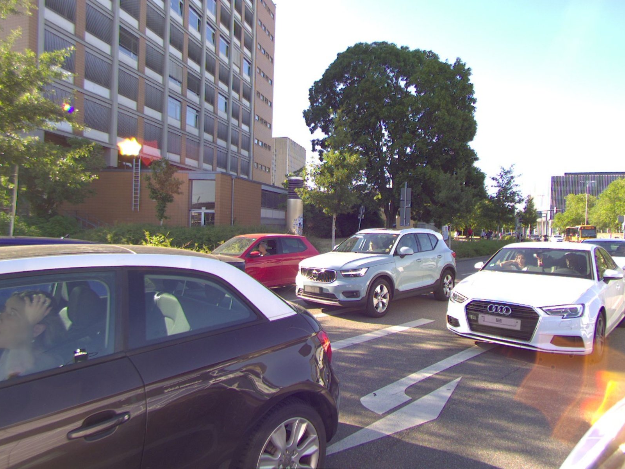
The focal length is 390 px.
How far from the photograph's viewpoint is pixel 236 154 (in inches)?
2141

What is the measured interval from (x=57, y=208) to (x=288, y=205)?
19.7m

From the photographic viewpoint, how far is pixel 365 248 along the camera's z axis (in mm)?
7900

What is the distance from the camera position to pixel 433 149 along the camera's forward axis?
3272 centimetres

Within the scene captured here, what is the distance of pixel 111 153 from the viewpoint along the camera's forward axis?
32.1 m

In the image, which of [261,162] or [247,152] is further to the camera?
[261,162]

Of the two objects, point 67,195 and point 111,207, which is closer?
point 67,195

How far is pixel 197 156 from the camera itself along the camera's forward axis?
45187 millimetres

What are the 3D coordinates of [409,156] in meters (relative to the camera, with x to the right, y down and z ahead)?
(8.47, -6.53, 34.11)

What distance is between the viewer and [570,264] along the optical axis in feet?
20.7

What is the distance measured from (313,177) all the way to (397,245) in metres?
8.01

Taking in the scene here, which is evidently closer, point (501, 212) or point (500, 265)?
point (500, 265)

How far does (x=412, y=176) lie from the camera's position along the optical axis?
32139 millimetres

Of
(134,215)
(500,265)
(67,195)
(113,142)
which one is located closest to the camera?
(500,265)

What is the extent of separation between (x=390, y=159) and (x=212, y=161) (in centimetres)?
2439

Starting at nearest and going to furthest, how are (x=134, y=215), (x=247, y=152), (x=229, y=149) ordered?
(x=134, y=215) → (x=229, y=149) → (x=247, y=152)

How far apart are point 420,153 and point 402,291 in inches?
1141

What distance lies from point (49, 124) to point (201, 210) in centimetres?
1814

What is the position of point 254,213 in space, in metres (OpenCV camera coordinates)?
(-4.82, -1.66, 31.71)

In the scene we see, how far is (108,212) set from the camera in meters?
28.5

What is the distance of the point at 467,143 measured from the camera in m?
33.0

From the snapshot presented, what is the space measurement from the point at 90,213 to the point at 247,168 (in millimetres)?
31385

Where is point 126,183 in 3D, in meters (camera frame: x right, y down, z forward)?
(-13.83, -3.64, 28.25)
